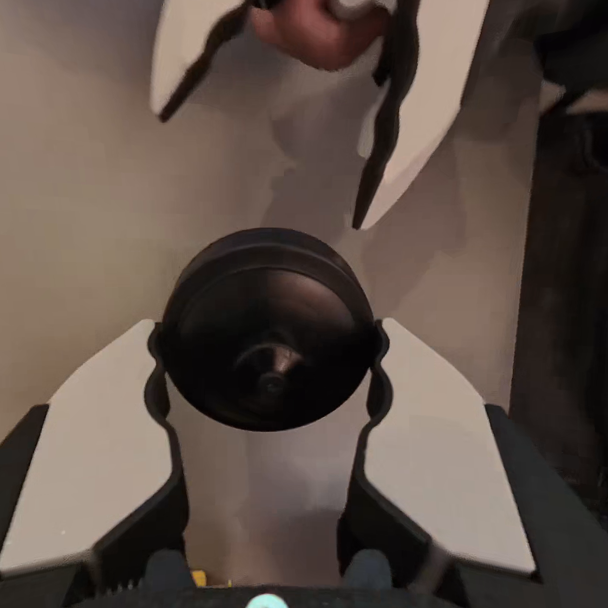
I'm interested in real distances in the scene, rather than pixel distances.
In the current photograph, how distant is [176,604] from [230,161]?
29.6 cm

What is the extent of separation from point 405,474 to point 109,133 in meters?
0.308

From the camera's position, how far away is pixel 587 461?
1.180ft

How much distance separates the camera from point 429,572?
0.060 metres

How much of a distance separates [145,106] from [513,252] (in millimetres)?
304

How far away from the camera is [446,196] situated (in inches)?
13.06

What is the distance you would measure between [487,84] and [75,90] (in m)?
0.317

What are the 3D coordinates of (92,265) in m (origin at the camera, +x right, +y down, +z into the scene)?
(-0.151, -0.026, 0.270)

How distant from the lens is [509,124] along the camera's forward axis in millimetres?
351

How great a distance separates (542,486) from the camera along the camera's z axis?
7.0cm

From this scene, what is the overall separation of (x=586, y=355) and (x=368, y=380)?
21.8 centimetres

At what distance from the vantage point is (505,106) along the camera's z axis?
1.157 feet

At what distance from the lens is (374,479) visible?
0.227 feet

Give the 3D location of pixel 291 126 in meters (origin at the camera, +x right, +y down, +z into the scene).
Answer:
(-0.012, -0.132, 0.314)

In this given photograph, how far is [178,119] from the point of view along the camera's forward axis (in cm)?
29.8

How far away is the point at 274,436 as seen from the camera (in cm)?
27.7

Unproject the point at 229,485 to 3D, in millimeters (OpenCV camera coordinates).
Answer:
(-55, 133, 265)
